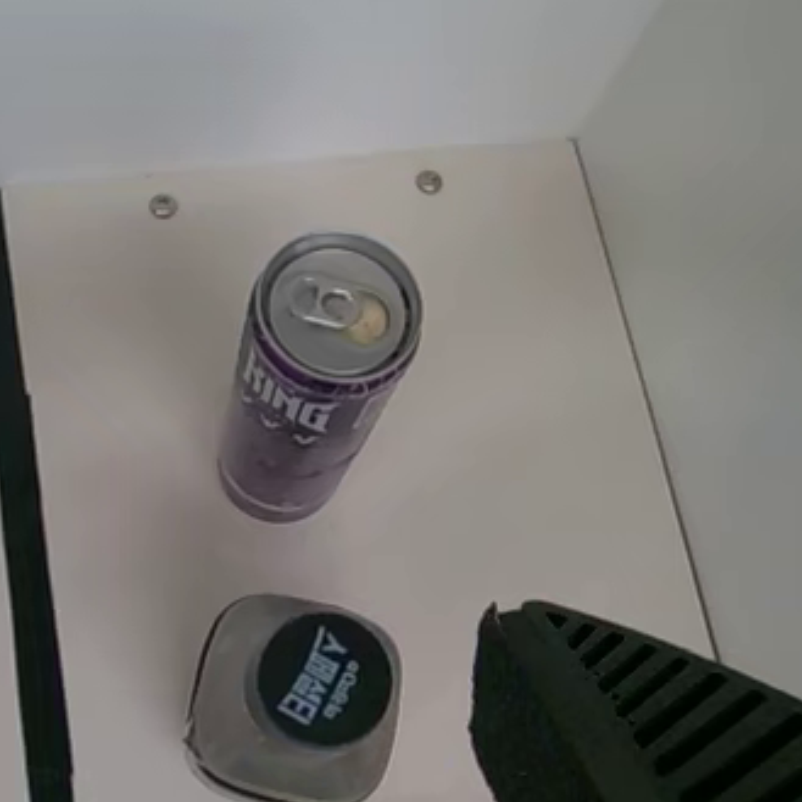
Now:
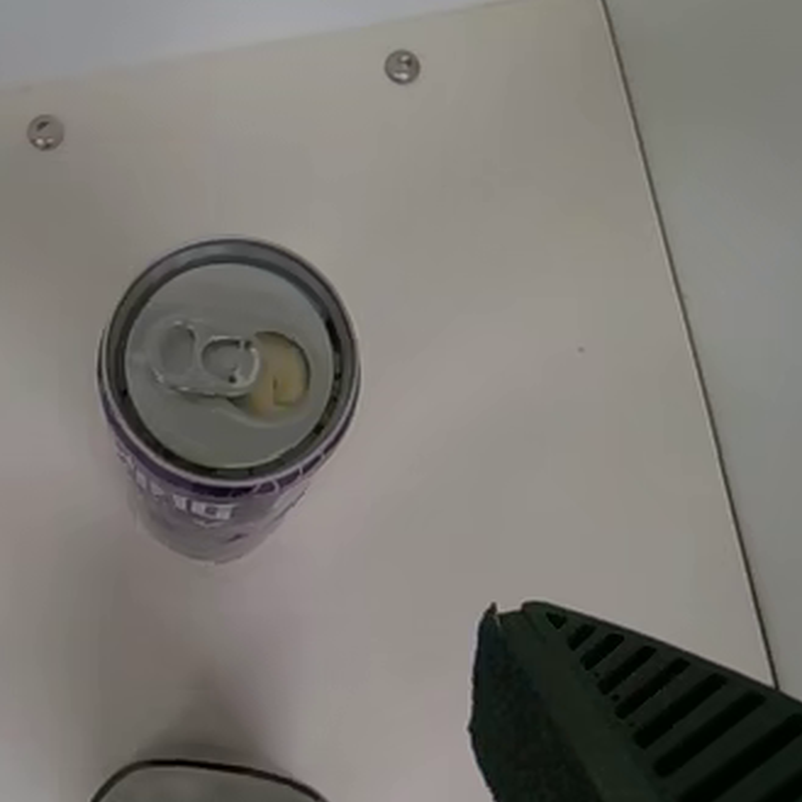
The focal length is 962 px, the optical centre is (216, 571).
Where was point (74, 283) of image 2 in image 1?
[178, 315]
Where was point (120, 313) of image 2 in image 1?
[268, 272]
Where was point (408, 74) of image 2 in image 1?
[433, 187]
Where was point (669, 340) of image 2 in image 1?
[627, 388]
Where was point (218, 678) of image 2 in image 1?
hidden
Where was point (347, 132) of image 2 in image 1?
[388, 224]
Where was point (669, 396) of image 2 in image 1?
[628, 428]
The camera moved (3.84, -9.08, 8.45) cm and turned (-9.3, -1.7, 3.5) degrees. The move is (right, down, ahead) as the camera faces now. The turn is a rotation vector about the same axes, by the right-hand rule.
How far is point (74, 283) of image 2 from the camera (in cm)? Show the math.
In image 1: (178, 315)
Lens distortion: small
With the camera's turn undone = (178, 315) rotated by (9.3, 1.7, -3.5) degrees = (184, 141)
Disparity in y = 141 - 283 = -142 px
Pixels from centre = 141 - 571 = -430 px
Depth = (focal length · move down - pixels from centre · move ahead) / disparity = (962 · (-9.08) - (-430) · 8.45) / (-142) = (-8734.96 - (-3633.5)) / (-142) = -5101.46 / (-142) = 35.9 cm
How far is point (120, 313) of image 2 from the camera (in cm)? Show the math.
In image 1: (268, 272)
Lens distortion: small
With the camera's turn undone = (268, 272) rotated by (9.3, 1.7, -3.5) degrees = (277, 86)
Disparity in y = 86 - 313 = -227 px
Pixels from centre = 86 - 571 = -485 px
Depth = (focal length · move down - pixels from centre · move ahead) / disparity = (962 · (-9.08) - (-485) · 8.45) / (-227) = (-8734.96 - (-4098.25)) / (-227) = -4636.71 / (-227) = 20.4 cm
